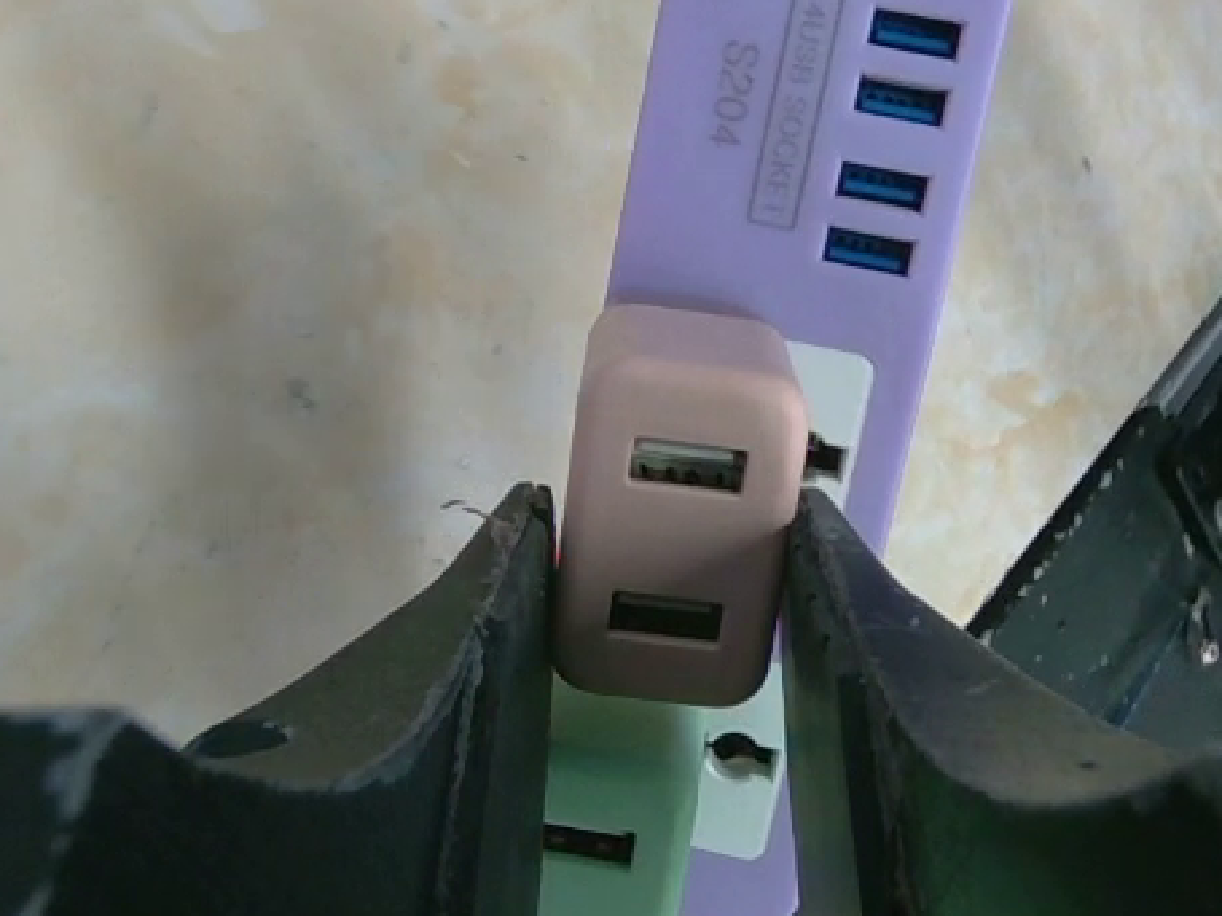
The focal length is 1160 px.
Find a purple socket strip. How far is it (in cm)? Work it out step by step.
Position in the image: (809, 17)
Edge pixels: (633, 174), (955, 247)
Apparent size = sqrt((955 - 633)^2 + (247 - 174)^2) = 330 px
Actual size ≈ 4.7 cm
Distance = focal length * actual size / apparent size = 1160 * 4.7 / 330 = 16.5 cm
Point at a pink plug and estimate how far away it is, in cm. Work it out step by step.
Position in the image: (675, 514)
Edge pixels: (657, 699), (705, 315)
Apparent size = sqrt((705 - 657)^2 + (699 - 315)^2) = 387 px
Actual size ≈ 4.5 cm
Distance = focal length * actual size / apparent size = 1160 * 4.5 / 387 = 13.5 cm
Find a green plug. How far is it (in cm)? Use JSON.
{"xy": [602, 863], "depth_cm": 14.5}
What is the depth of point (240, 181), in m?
0.240
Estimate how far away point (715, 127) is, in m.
0.165
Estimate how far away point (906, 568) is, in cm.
34.3
